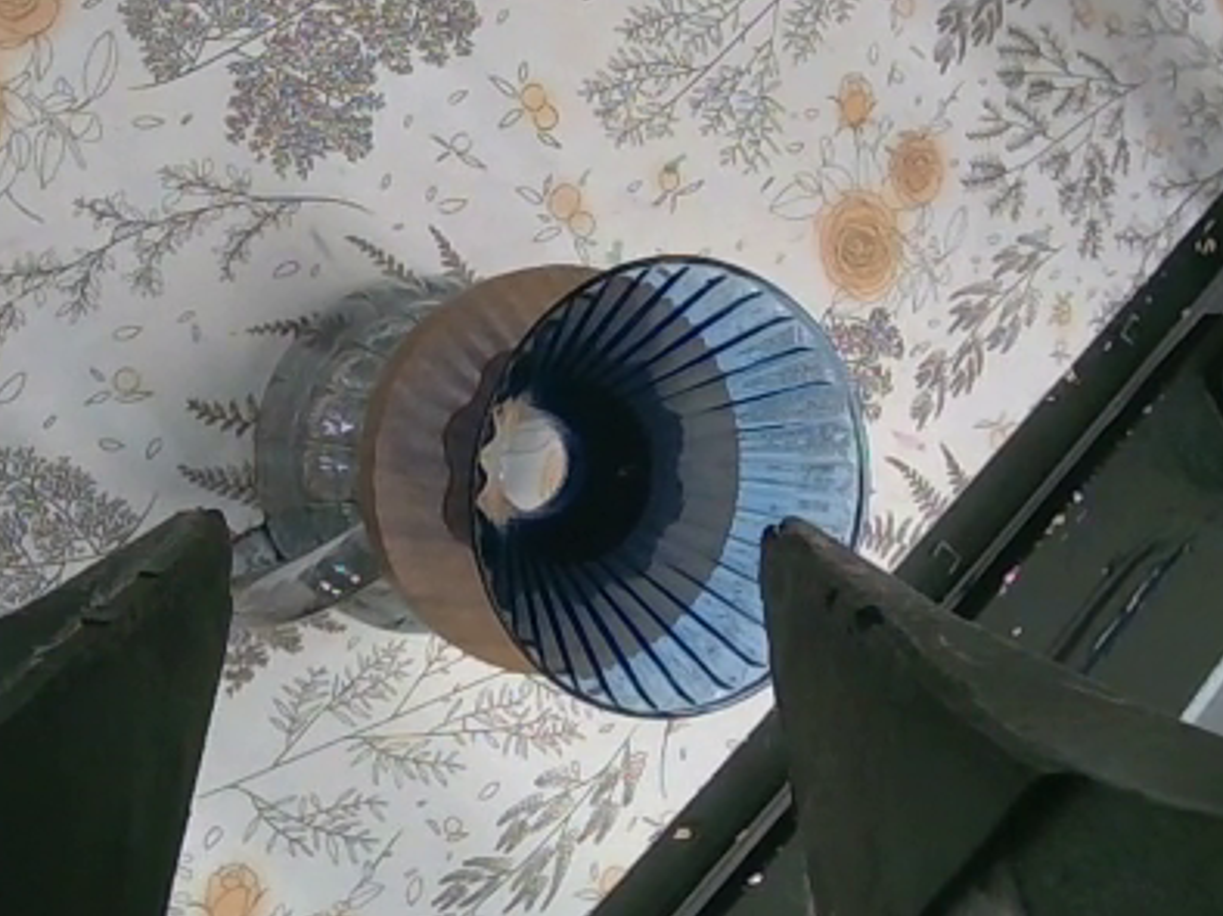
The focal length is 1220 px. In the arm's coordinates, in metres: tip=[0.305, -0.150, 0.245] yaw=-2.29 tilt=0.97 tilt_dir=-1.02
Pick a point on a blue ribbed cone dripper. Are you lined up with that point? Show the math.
Blue ribbed cone dripper: at (675, 408)
Spot straight below the gripper: (179, 478)
Error right in the image ≈ 0.098 m
Error up in the image ≈ 0.021 m
Image right, in the arm's axes = (cos(yaw), sin(yaw)) = (cos(-2.29), sin(-2.29)) = (-0.659, -0.752)
Image up, in the arm's axes = (-sin(yaw), cos(yaw)) = (0.752, -0.659)
Move = error right × image right + error up × image up = 0.098 × (-0.659, -0.752) + 0.021 × (0.752, -0.659) = (-0.049, -0.088) m
New position = tip + move = (0.305, -0.150) + (-0.049, -0.088) = (0.256, -0.238) m
Distance to move = √((-0.049)² + (-0.088)²) = 0.101 m
Lined up (within 0.02 m)? 0.101 ≥ 0.02, so no
